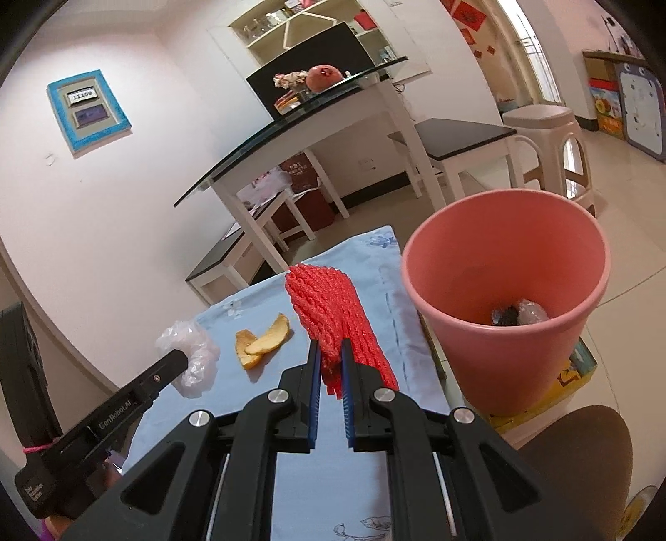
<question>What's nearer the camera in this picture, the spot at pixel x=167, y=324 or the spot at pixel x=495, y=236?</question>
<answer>The spot at pixel x=495, y=236.</answer>
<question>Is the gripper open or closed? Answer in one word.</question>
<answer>Open</answer>
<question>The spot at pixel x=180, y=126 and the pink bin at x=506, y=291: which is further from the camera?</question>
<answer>The spot at pixel x=180, y=126.</answer>
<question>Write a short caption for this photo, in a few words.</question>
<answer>Gripper reaching over a cloth-covered surface</answer>
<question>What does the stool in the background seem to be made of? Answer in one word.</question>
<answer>Plastic</answer>
